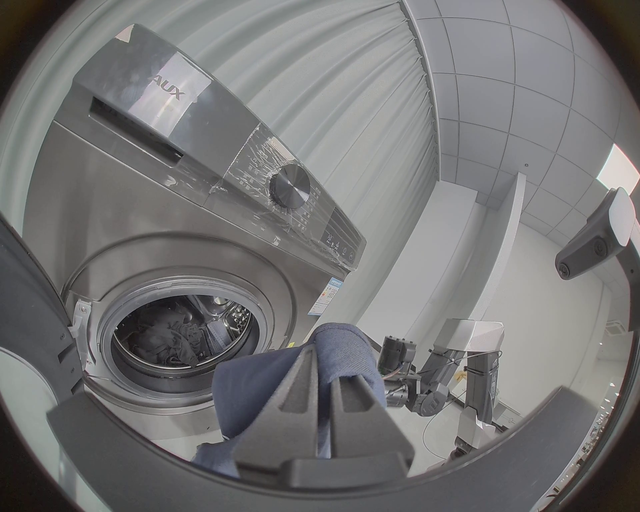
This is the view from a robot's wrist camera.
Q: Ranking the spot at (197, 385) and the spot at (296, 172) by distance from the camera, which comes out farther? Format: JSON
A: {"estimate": "spot at (197, 385)"}
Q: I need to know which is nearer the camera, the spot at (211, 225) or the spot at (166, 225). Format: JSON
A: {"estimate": "spot at (166, 225)"}
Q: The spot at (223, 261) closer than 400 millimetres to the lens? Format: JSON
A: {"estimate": true}
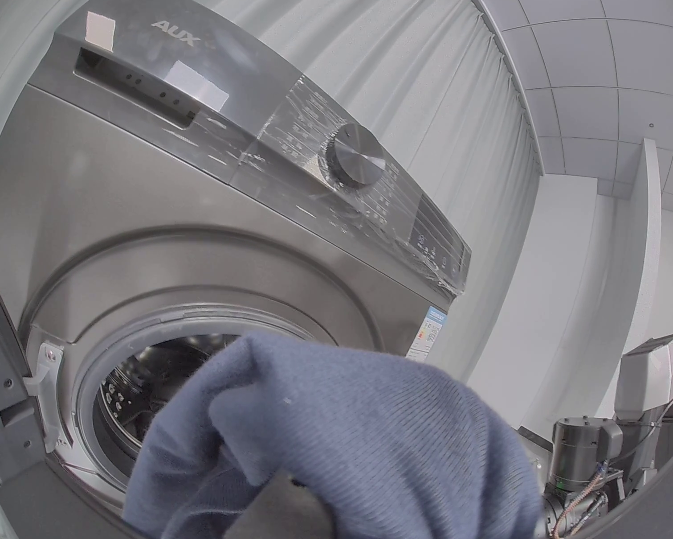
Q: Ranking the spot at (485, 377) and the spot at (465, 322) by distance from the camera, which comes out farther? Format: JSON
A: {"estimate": "spot at (485, 377)"}
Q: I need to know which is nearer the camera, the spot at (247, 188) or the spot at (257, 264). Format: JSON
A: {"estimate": "spot at (247, 188)"}
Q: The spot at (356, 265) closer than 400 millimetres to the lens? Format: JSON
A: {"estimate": true}
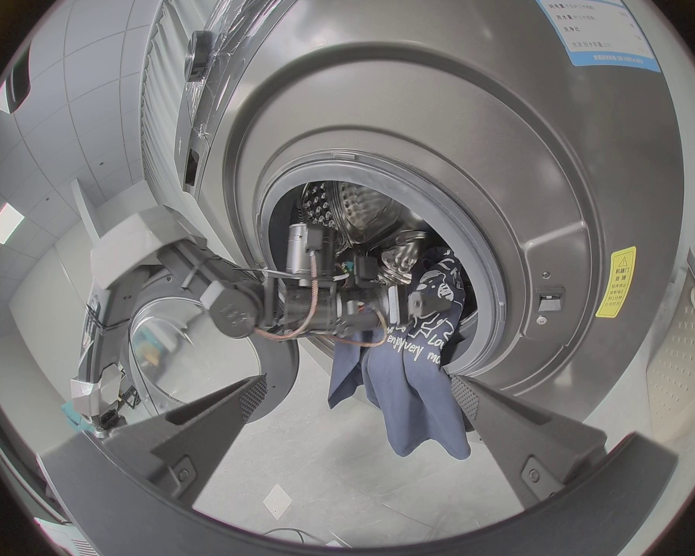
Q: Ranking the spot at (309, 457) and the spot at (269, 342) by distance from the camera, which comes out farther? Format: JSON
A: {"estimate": "spot at (309, 457)"}
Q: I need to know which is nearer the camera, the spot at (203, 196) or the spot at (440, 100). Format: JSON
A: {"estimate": "spot at (440, 100)"}
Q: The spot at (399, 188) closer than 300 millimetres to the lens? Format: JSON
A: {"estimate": true}
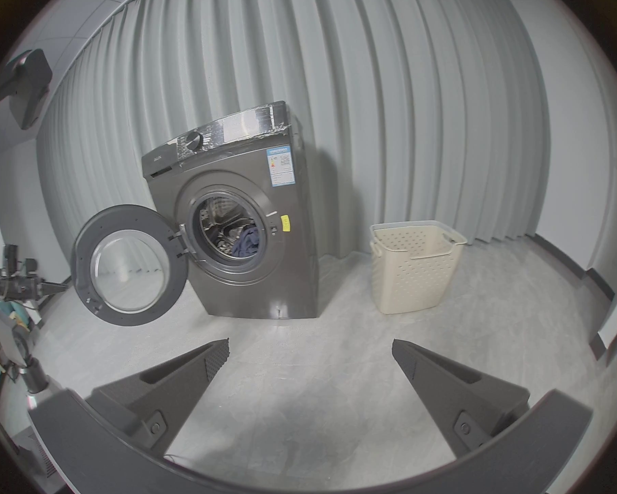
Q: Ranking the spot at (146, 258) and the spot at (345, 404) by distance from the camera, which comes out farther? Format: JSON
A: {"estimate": "spot at (146, 258)"}
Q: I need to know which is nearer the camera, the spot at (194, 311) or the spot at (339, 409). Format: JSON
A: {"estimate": "spot at (339, 409)"}
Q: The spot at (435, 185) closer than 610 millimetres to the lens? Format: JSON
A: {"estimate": false}
